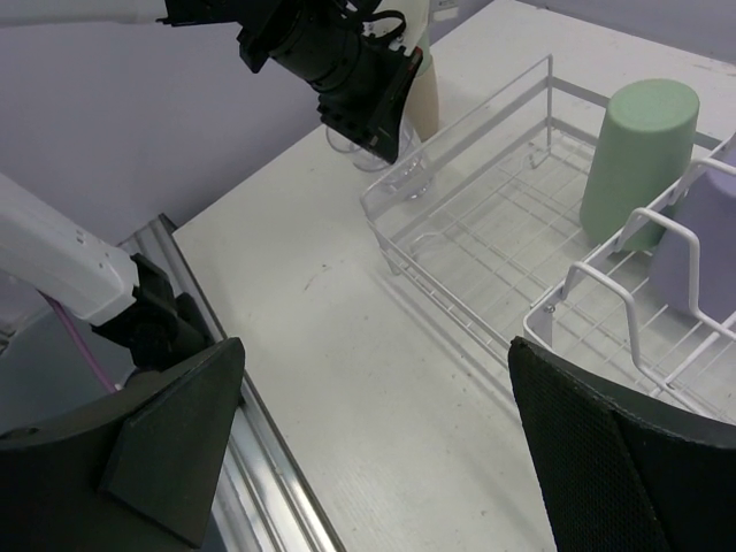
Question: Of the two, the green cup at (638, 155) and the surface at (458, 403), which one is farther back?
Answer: surface at (458, 403)

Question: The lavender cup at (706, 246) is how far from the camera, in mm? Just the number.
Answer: 318

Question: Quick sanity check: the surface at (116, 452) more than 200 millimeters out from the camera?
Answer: No

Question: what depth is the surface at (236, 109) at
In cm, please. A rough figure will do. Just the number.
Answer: 70

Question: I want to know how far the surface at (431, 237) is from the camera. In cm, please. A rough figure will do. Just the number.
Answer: 55

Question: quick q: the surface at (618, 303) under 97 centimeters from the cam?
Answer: Yes

